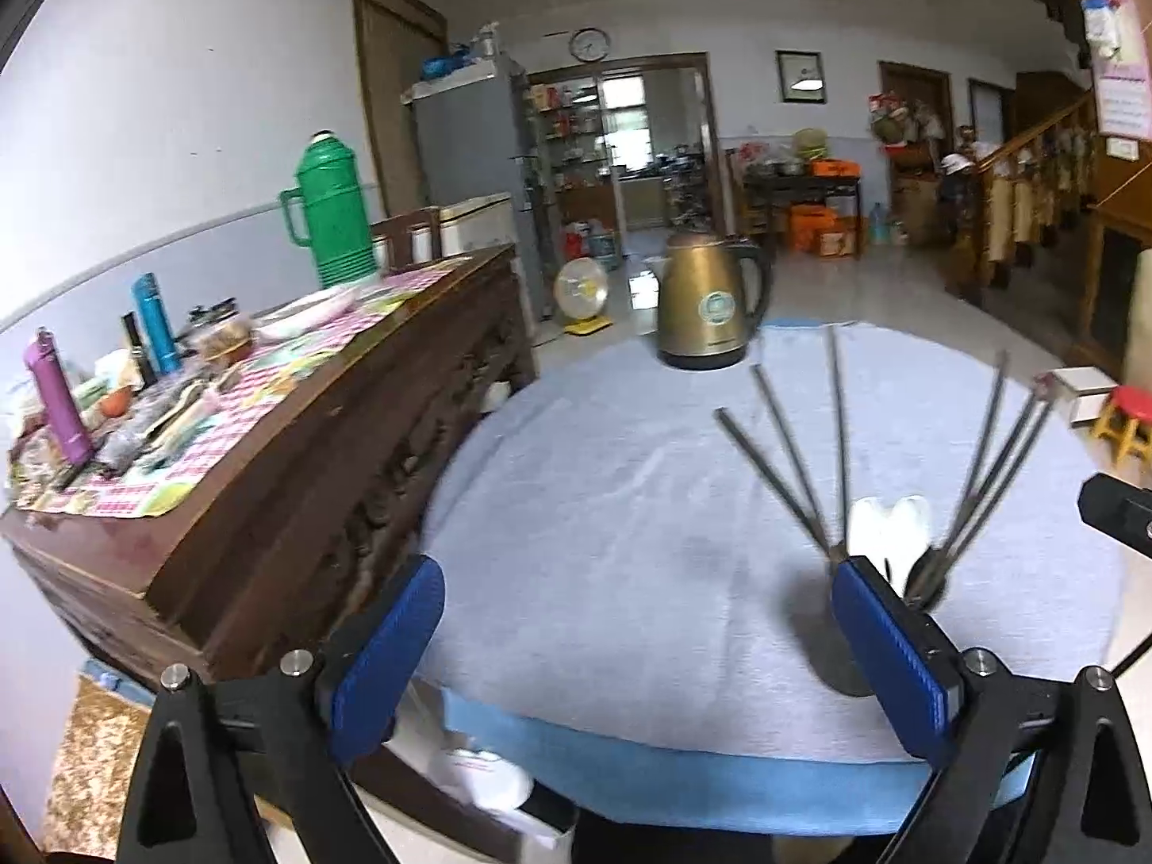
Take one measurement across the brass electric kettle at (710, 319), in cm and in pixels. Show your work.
Physical size ≈ 19.6 cm
Endpoints: (705, 369), (721, 237)
Size in the image = sqrt((721 - 705)^2 + (369 - 237)^2) = 133 px
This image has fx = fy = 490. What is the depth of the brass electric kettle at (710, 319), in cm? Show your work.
Distance = focal length * physical size / size in the image = 490 * 19.6 / 133 = 72.2 cm
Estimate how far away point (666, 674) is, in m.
0.32
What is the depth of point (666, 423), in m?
0.62
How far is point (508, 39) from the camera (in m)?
3.31
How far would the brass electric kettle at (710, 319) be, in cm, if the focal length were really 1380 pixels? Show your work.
Distance = focal length * physical size / size in the image = 1380 * 19.6 / 133 = 203.4 cm
